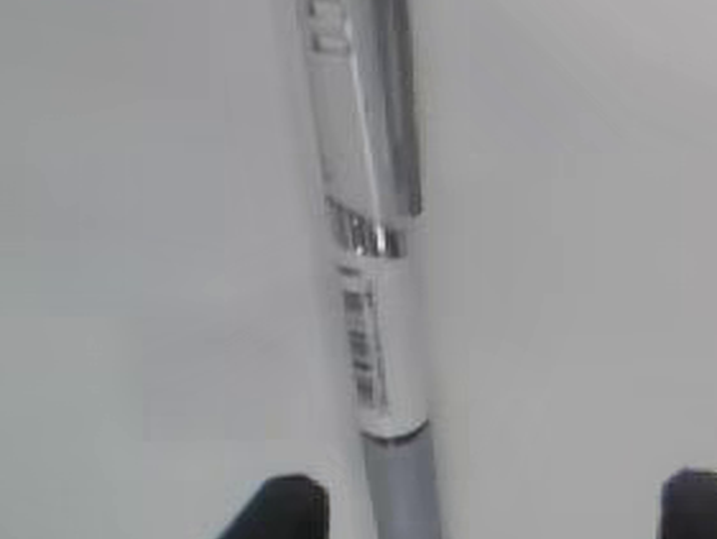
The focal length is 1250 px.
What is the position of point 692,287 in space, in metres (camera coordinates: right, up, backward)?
(0.056, -0.003, -0.206)

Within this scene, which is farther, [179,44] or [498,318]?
[498,318]

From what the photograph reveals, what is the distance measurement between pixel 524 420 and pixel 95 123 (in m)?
0.087

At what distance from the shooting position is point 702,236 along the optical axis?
20.2 cm

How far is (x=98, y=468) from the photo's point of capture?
0.211m

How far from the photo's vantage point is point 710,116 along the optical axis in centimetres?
19.3

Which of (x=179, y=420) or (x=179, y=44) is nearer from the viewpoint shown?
(x=179, y=44)

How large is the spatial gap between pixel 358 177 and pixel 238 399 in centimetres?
4.6

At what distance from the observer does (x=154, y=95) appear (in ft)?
0.603

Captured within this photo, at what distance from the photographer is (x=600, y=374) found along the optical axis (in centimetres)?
21.2

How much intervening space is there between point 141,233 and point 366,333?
3.7 cm

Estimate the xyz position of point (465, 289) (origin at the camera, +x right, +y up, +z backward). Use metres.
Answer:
(0.017, -0.003, -0.203)

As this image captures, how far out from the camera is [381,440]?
204 mm

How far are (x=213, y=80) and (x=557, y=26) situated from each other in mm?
51

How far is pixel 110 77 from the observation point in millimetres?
182

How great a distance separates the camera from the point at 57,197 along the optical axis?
190 mm

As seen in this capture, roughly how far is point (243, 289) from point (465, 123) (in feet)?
0.143

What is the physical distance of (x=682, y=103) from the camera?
192 millimetres

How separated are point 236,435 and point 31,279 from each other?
4.2 cm

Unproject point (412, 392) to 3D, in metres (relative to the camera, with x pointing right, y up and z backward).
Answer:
(0.009, -0.020, -0.203)
